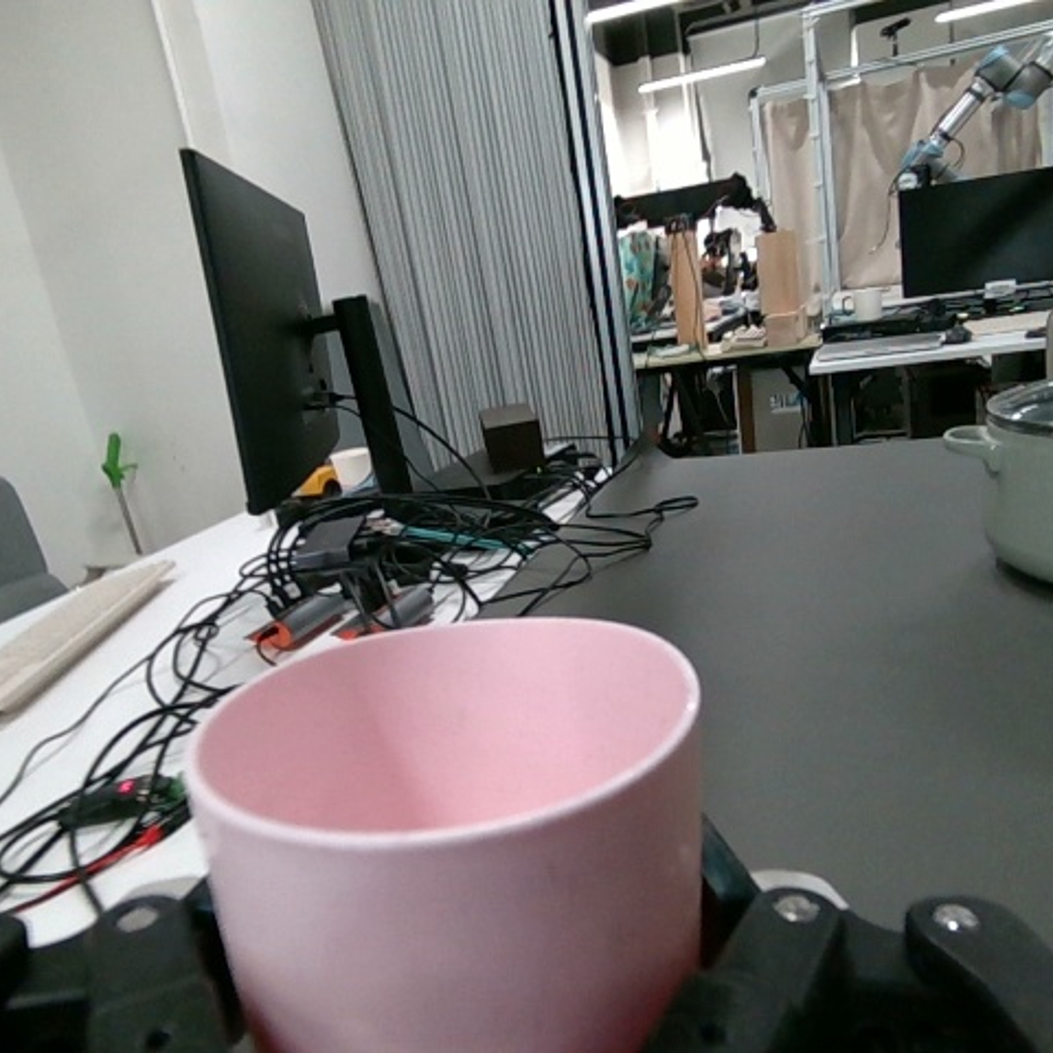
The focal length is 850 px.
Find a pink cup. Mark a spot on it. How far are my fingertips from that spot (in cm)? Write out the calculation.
Where the fingertips would meet: at (495, 856), depth ≈ 16.4 cm
Pink cup: at (450, 926), depth ≈ 8.8 cm
Ahead = object depth - fingertip depth = 8.8 - 16.4 = -7.6 cm
Right of the fingertips ≈ 0.0 cm
Down from the fingertips ≈ -2.2 cm
Straight-line distance = sqrt(ahead^2 + right^2 + down^2) = sqrt((-7.6)^2 + 0.0^2 + (-2.2)^2) = 7.9 cm
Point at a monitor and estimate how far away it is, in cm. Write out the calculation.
Pixel: (1021, 229)
Edge pixels: (994, 176), (1008, 280)
Size in the image = sqrt((1008 - 994)^2 + (280 - 176)^2) = 105 px
Physical size ≈ 30.5 cm
Distance from the camera = focal length * physical size / size in the image = 850 * 30.5 / 105 = 246.9 cm
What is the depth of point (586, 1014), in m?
0.10
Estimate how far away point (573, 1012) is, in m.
0.10
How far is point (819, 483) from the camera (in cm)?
110.8
